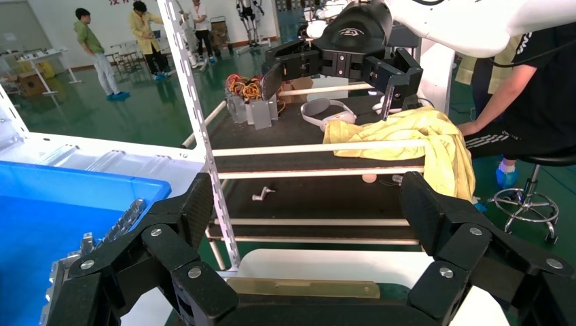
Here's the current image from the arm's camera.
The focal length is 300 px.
Is the distance from the camera to the spot at pixel <128, 37> smaller than the distance from the camera to the black cart at <327, 196>?
nope

What's the distance from my viewpoint to the spot at pixel <377, 156>, in centimetres?
approximately 123.1 cm

Which of the spot at pixel <60, 308> and the spot at pixel <15, 83> is the camera farther from?
the spot at pixel <15, 83>

How far is the spot at pixel <482, 241> from where the picture was taken, in centimetres?
approximately 9.8 cm

how far away is the spot at pixel <295, 276> from the camera in this shot
In centimetres, please.
approximately 73.4 cm

